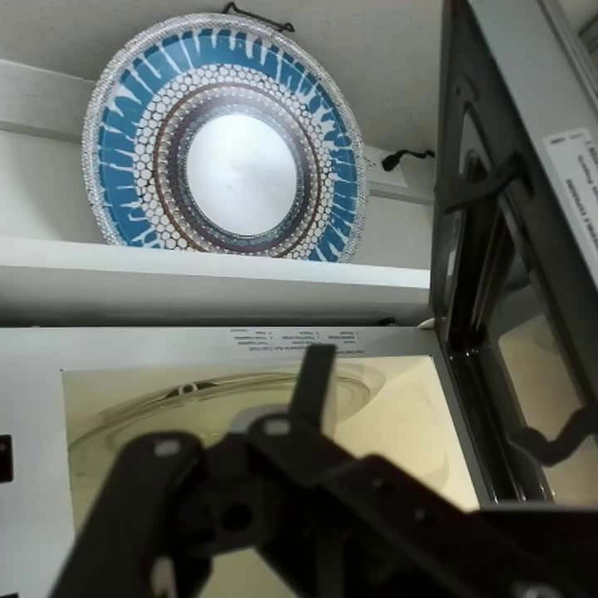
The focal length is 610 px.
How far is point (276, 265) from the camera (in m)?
0.46
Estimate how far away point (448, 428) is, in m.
0.57
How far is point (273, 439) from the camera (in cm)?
11.2
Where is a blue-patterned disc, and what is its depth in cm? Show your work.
Position in the image: (225, 148)
Edges: (85, 123), (361, 144)
Size in the image = √((361 - 85)² + (144 - 123)²) = 277 px
Physical size ≈ 41.0 cm
Distance = focal length · physical size / size in the image = 610 · 41.0 / 277 = 90.3 cm
